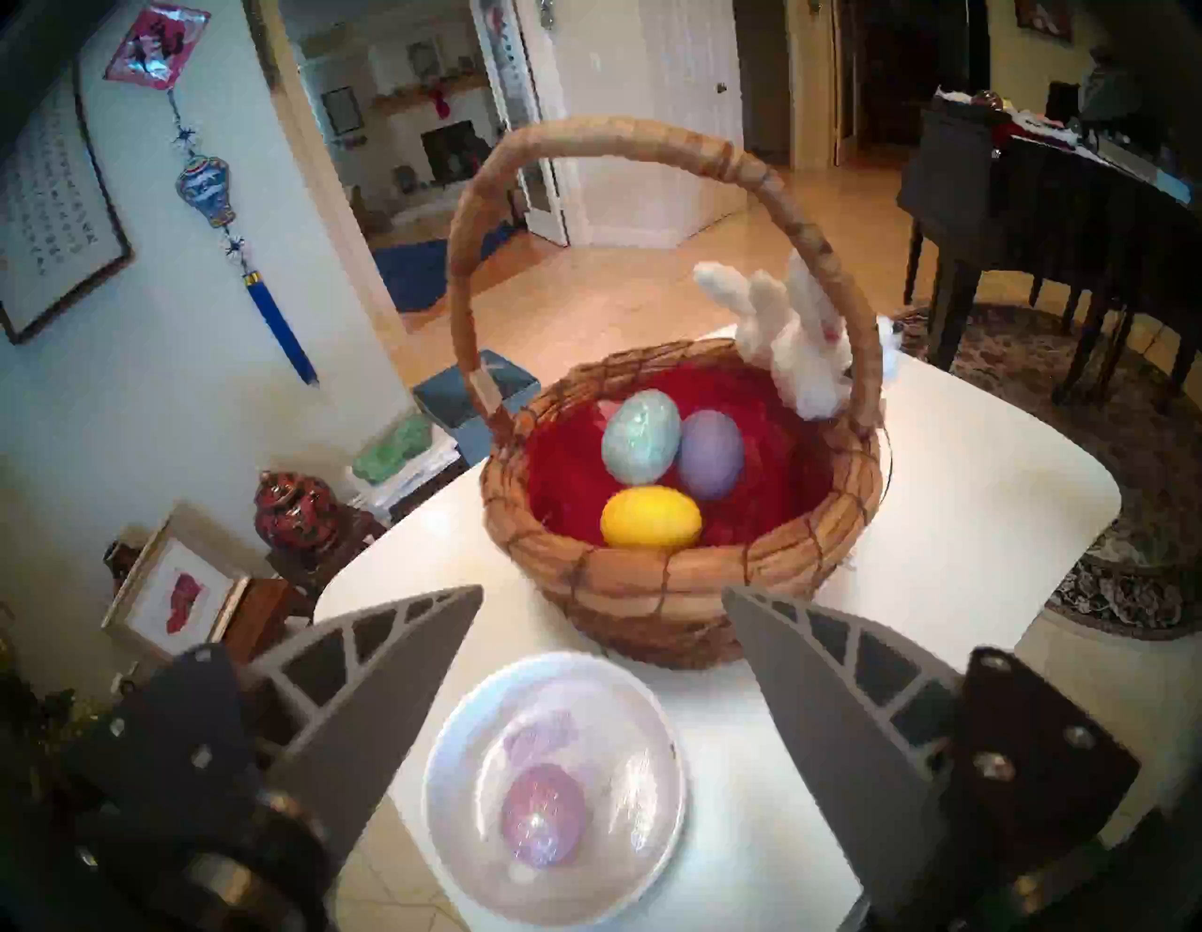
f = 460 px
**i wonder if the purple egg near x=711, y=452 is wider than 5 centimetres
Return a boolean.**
False

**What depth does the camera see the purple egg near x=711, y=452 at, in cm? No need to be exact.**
25 centimetres

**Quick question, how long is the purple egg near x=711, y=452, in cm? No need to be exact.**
5 centimetres

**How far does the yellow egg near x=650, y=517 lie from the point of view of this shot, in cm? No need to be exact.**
23 centimetres

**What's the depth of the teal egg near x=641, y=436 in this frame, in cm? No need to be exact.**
24 centimetres

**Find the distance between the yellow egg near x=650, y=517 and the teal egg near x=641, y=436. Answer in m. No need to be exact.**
0.04 metres

